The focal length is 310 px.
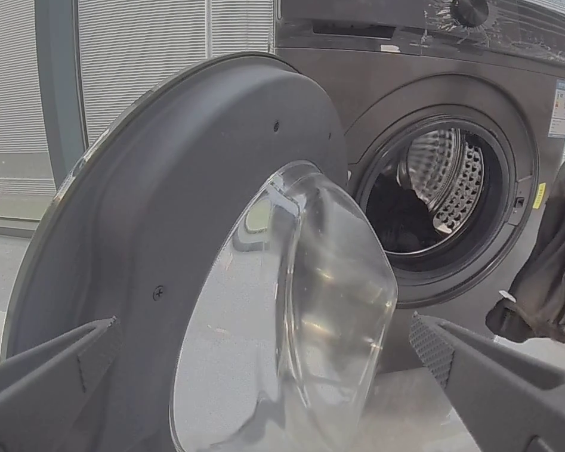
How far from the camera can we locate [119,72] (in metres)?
0.945

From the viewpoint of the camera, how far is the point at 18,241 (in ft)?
3.838

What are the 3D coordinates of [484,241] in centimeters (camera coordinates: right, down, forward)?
(40.3, 4.5, 56.9)

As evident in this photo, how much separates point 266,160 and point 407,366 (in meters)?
0.725

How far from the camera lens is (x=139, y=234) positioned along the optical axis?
119 millimetres

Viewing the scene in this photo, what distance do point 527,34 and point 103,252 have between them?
62.8 cm

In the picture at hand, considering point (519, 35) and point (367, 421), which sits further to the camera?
point (367, 421)

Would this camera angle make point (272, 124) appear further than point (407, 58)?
No

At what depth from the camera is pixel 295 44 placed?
37.5 cm

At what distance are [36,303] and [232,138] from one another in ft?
0.393

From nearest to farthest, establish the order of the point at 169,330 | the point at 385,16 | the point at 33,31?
1. the point at 169,330
2. the point at 385,16
3. the point at 33,31

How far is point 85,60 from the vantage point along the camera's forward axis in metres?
0.910

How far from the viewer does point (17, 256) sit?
109.2 cm

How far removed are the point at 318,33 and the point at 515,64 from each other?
34.3 cm

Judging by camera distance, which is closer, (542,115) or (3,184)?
(542,115)

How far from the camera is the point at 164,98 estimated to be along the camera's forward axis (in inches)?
5.07

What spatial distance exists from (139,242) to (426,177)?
0.824 meters

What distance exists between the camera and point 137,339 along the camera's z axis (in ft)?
0.451

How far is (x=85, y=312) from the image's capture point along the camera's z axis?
11.8 centimetres

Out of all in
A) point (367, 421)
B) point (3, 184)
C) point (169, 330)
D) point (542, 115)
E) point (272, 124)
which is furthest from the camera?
point (3, 184)

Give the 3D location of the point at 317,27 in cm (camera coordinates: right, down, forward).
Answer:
(5.1, -26.6, 36.3)

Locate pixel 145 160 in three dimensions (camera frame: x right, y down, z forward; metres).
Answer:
(-0.057, -0.026, 0.120)

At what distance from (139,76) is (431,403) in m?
1.322
